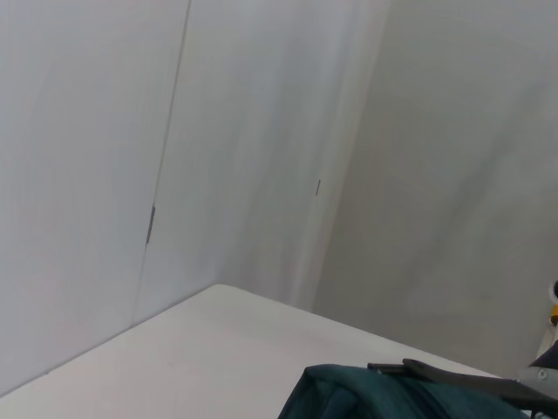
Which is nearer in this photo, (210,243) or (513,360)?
(210,243)

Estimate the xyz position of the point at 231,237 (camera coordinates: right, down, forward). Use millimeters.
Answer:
(-64, 40, 814)

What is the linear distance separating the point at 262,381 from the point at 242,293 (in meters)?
0.239

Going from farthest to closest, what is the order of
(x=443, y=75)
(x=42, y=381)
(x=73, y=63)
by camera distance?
(x=443, y=75)
(x=42, y=381)
(x=73, y=63)

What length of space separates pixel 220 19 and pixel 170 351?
1.216ft

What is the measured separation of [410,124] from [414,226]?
0.952ft

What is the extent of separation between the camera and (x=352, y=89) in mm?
1299

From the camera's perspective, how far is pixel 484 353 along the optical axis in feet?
4.959

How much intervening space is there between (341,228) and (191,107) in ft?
3.467

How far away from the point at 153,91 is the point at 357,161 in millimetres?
1102

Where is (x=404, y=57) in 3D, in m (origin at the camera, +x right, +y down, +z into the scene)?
(0.366, -0.430, 1.486)

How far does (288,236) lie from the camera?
112.0cm

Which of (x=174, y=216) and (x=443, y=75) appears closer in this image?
(x=174, y=216)

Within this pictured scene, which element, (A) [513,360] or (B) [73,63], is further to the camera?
(A) [513,360]

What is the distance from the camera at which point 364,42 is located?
4.179 ft

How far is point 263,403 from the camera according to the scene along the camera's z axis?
0.539 meters

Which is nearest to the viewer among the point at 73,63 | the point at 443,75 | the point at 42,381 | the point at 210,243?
the point at 73,63

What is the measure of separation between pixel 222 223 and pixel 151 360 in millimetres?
253

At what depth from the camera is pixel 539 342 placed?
147.1 cm

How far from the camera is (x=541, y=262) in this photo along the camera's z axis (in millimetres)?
1446

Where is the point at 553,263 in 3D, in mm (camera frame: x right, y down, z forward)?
(751, 138, 1439)

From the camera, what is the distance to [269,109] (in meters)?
0.809

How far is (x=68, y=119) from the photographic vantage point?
1.365ft
